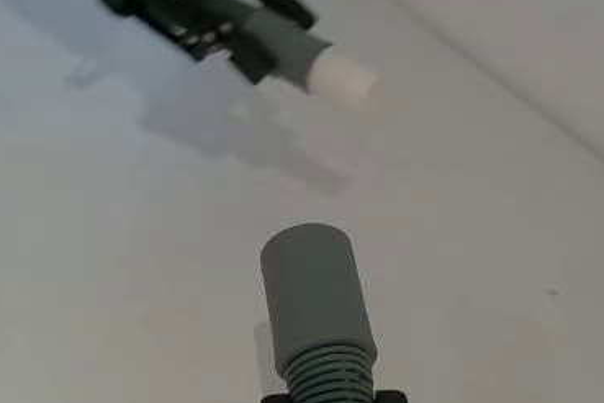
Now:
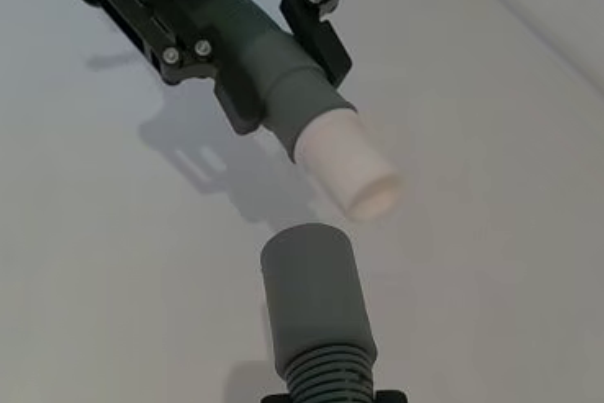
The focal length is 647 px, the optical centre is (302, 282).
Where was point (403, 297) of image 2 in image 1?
hidden
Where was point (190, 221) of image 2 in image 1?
[134, 228]
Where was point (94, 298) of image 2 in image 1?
[49, 304]
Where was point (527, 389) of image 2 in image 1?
[456, 346]
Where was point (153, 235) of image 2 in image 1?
[100, 242]
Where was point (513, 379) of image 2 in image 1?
[443, 339]
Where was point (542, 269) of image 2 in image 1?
[461, 241]
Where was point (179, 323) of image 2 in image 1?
[131, 319]
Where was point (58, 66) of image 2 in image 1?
out of view
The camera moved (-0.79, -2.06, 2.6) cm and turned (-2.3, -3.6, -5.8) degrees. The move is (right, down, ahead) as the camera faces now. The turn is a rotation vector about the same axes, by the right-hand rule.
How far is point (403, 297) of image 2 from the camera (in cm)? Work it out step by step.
Same point in image 1: hidden, so can't triangulate
Estimated depth ≈ 31.8 cm
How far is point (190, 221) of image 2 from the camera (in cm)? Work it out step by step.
Same point in image 1: (134, 228)
Lens distortion: small
Corrected for the turn = (134, 228) rotated by (2.3, 3.6, 5.8) degrees = (184, 188)
Parallax in y = 188 - 221 = -33 px
Pixels from centre = 188 - 282 = -94 px
Depth = (focal length × move down - pixels from centre × move ahead) / parallax = (647 × (-2.06) - (-94) × 2.6) / (-33) = (-1332.82 - (-244.4)) / (-33) = -1088.42 / (-33) = 33.0 cm
